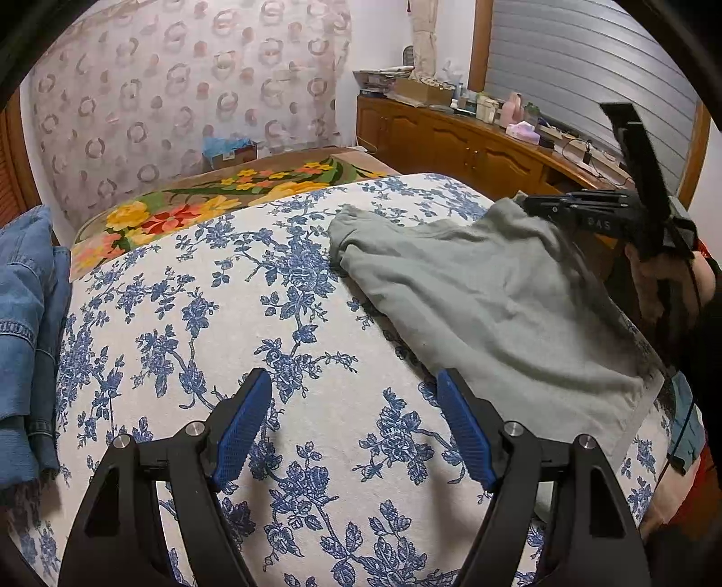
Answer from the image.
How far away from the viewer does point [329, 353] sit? about 168 mm
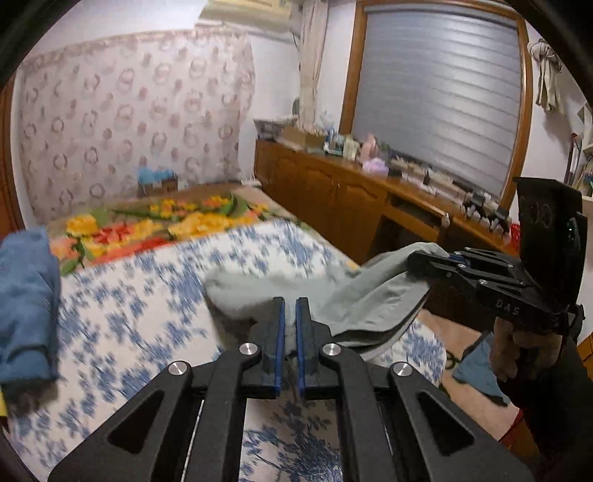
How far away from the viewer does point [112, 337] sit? about 222 mm
